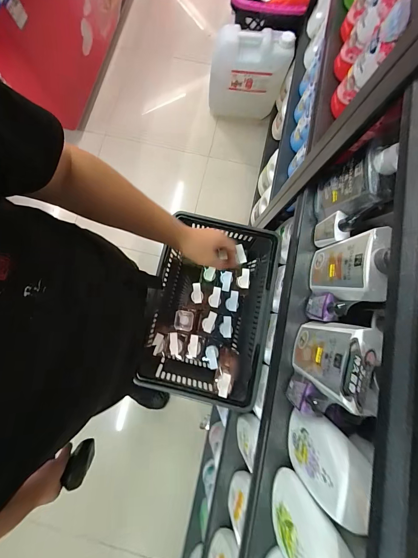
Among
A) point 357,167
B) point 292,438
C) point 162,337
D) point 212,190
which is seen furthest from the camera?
point 212,190

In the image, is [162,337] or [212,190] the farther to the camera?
[212,190]

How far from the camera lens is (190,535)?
1246mm

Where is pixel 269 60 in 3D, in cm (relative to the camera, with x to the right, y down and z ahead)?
(26.4, -97.2, 112.1)

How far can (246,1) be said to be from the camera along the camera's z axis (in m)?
1.030

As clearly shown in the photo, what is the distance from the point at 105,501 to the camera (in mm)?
1587

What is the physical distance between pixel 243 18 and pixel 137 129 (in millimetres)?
1092

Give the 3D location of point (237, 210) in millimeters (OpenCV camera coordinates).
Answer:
(152, -409, 1569)

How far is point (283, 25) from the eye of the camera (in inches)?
43.19

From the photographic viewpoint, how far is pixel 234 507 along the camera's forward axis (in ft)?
2.745

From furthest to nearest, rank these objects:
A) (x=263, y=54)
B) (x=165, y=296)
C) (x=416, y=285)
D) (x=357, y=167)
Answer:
(x=263, y=54), (x=165, y=296), (x=357, y=167), (x=416, y=285)

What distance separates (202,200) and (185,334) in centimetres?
100.1

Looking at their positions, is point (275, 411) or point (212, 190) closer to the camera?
point (275, 411)

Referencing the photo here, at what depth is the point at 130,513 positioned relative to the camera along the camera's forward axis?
1.533m

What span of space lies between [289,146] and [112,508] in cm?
185.0

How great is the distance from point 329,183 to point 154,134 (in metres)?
1.779

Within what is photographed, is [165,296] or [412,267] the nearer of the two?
[412,267]

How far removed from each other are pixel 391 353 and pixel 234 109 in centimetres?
150.7

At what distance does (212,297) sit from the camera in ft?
2.736

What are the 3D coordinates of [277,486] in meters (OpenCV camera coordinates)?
(0.107, 0.330, 0.546)

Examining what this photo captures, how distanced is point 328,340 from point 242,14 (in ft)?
4.597

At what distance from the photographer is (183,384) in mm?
825

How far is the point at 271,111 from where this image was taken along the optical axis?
1.410 m
